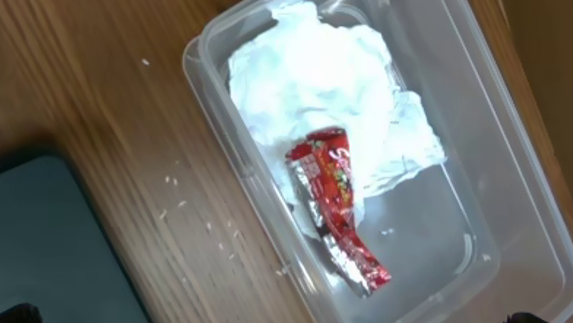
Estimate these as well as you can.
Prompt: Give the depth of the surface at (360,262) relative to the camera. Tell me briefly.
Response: Relative to the camera, the surface at (360,262) sits at a depth of 15.0 in.

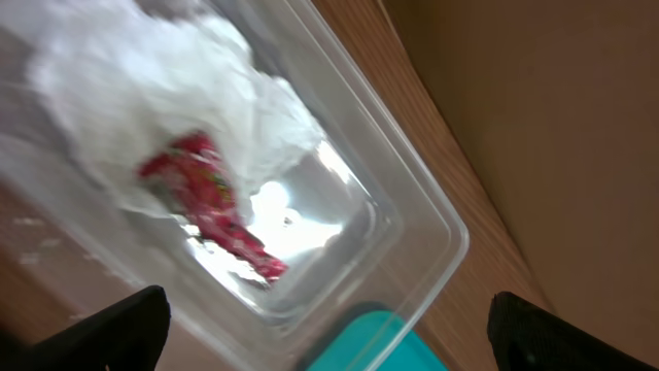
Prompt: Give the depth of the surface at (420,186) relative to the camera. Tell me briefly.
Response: Relative to the camera, the surface at (420,186) sits at a depth of 10.6 in.

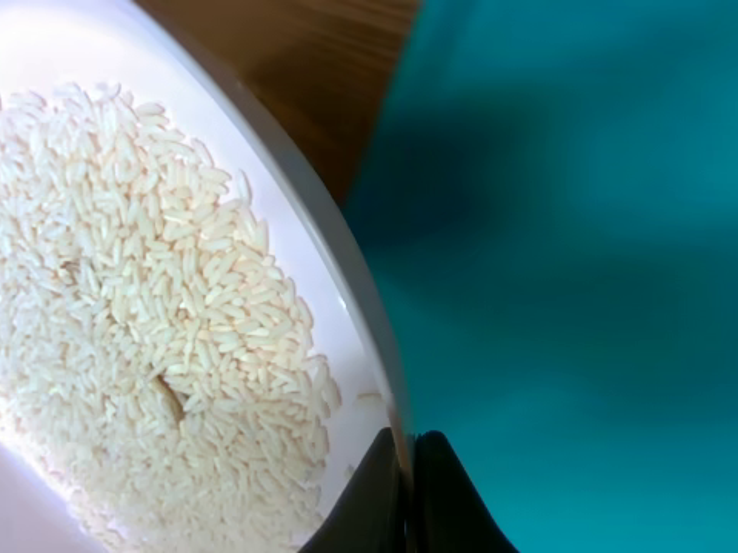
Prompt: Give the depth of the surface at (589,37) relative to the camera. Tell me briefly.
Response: Relative to the camera, the surface at (589,37) sits at a depth of 7.0 in.

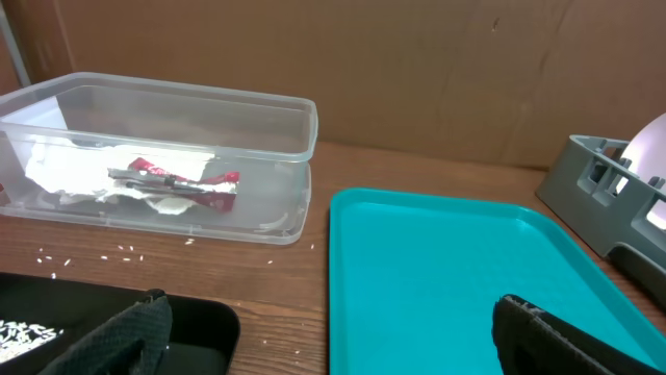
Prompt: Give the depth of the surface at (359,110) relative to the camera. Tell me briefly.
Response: Relative to the camera, the surface at (359,110) sits at a depth of 23.4 in.

